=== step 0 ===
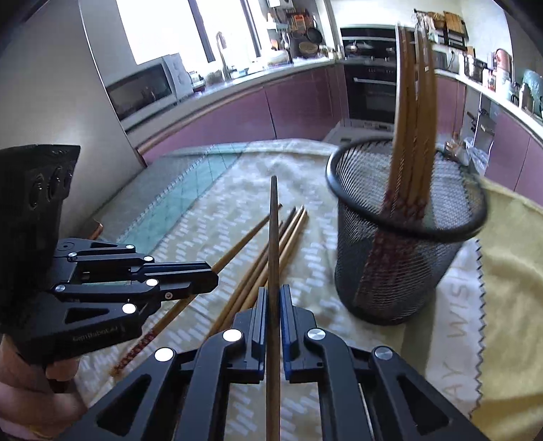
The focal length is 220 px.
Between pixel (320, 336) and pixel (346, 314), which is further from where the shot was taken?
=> pixel (346, 314)
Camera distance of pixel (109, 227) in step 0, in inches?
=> 12.3
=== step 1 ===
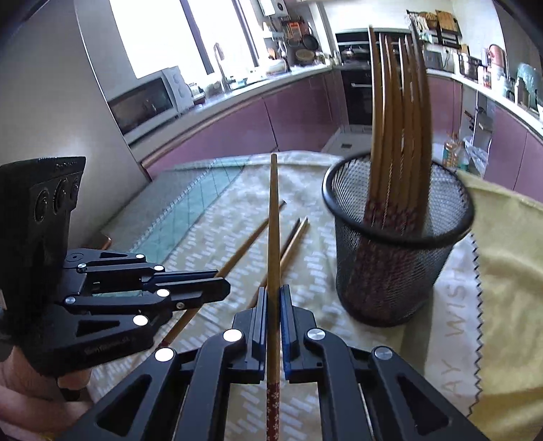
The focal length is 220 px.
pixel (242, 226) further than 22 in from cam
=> No.
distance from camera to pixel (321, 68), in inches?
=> 63.4
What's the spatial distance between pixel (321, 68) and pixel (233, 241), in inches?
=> 80.2
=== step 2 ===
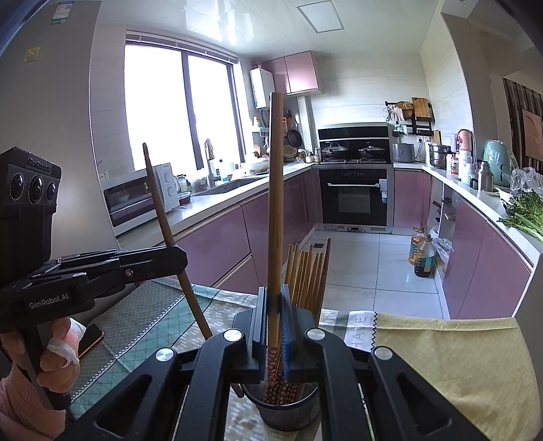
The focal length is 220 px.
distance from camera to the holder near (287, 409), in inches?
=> 5.5
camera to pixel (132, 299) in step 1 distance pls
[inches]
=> 3.9
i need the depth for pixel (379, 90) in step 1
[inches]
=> 4.6
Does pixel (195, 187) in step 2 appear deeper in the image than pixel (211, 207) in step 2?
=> Yes.
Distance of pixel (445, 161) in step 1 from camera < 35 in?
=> No.
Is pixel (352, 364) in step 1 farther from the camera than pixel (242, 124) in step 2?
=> No.
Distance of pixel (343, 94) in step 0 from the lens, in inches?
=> 76.3
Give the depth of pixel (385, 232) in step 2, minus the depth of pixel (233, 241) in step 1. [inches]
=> 78.3
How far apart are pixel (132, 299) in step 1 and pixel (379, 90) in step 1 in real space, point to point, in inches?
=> 8.0
